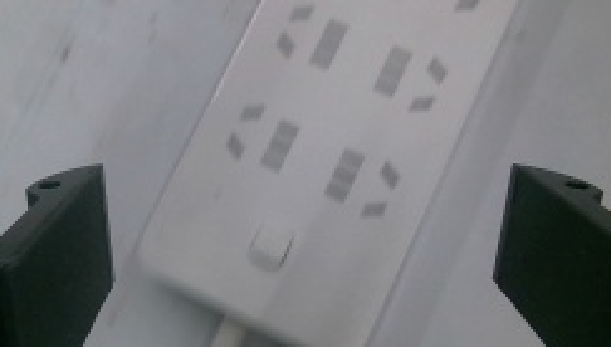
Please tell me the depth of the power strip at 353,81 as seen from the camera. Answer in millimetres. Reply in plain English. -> Looking through the camera, the power strip at 353,81 is about 201 millimetres away.
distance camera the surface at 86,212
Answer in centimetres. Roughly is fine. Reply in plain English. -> In this image, the depth of the surface at 86,212 is roughly 10 centimetres.
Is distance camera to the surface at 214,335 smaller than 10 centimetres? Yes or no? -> no
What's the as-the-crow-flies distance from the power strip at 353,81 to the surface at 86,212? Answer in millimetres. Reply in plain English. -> The Euclidean distance from the power strip at 353,81 to the surface at 86,212 measures 126 millimetres.
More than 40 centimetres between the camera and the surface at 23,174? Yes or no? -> no
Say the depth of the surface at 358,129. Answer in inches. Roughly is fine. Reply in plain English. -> The camera is separated from the surface at 358,129 by 8 inches.
